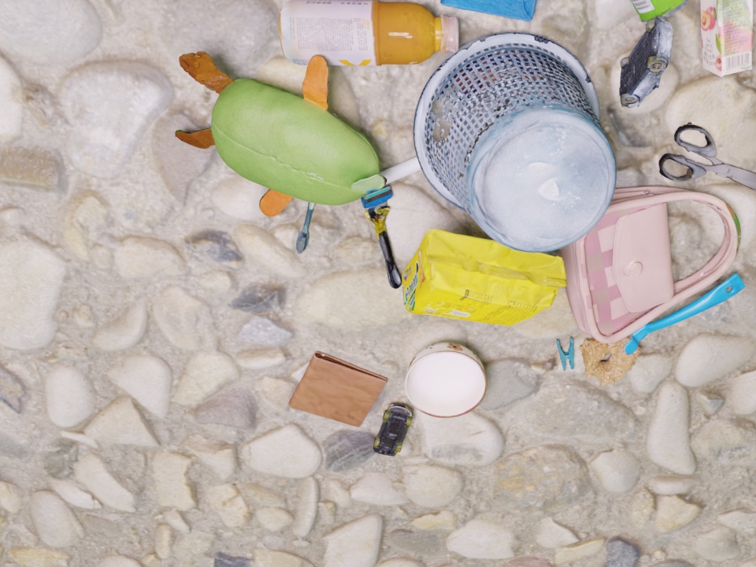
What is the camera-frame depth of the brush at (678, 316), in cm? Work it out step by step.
Edge pixels: (584, 360), (744, 286)
Physical span across the line of sight ≈ 24.4 cm
Span in pixels = √((744 - 584)² + (360 - 286)²) = 176 px
Focal length ≈ 720 px
Distance = focal length · physical span / span in pixels = 720 · 24.4 / 176 = 99.8 cm
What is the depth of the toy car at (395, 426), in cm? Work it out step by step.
Edge pixels: (402, 404), (385, 455)
Physical span across the line of sight ≈ 8.0 cm
Span in pixels = √((402 - 385)² + (455 - 404)²) = 54 px
Distance = focal length · physical span / span in pixels = 720 · 8.0 / 54 = 106.7 cm
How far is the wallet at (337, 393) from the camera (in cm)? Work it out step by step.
Edge pixels: (301, 378), (373, 406)
Physical span across the line of sight ≈ 11.1 cm
Span in pixels = √((373 - 301)² + (406 - 378)²) = 77 px
Distance = focal length · physical span / span in pixels = 720 · 11.1 / 77 = 103.8 cm
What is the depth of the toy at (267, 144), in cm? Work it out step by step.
Edge pixels: (177, 136), (366, 137)
Physical span across the line of sight ≈ 21.4 cm
Span in pixels = √((366 - 177)² + (137 - 136)²) = 189 px
Distance = focal length · physical span / span in pixels = 720 · 21.4 / 189 = 81.5 cm
